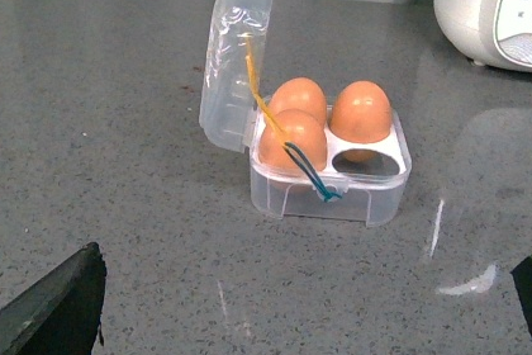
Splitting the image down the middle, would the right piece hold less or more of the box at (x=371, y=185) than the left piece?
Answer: More
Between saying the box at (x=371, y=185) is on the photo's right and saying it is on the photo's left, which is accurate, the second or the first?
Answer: The first
